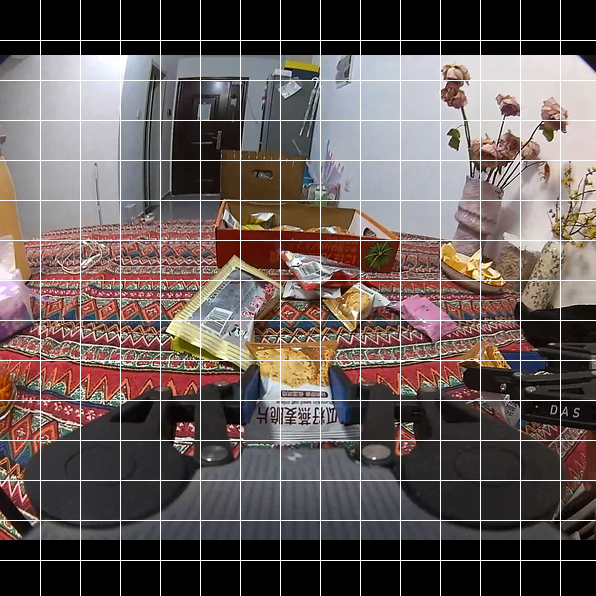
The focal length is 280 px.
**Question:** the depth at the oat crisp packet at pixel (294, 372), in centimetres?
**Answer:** 13.5 centimetres

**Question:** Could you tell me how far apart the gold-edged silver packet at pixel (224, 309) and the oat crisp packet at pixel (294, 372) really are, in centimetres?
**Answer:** 17.8 centimetres

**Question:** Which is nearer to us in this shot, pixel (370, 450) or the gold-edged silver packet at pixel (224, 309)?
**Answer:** pixel (370, 450)

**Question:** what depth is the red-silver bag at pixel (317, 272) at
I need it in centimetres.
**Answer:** 37.3 centimetres

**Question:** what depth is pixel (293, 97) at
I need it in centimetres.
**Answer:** 236.0 centimetres

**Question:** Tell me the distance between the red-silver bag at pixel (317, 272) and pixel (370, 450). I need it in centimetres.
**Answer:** 32.3 centimetres

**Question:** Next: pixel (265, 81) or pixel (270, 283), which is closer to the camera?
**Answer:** pixel (270, 283)

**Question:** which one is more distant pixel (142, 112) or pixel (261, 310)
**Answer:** pixel (142, 112)

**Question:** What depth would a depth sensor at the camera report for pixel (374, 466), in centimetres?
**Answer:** 5.5 centimetres

